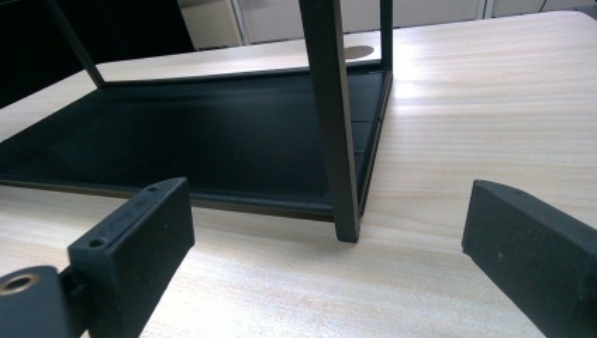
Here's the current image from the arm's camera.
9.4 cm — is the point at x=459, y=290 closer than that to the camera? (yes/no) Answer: no
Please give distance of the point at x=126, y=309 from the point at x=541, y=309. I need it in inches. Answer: 3.7 in
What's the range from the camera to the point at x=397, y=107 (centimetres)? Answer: 35.0 cm
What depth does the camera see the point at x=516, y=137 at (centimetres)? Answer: 27.1 cm
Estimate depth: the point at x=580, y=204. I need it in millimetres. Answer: 204 mm
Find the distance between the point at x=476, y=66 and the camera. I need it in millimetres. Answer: 400 mm
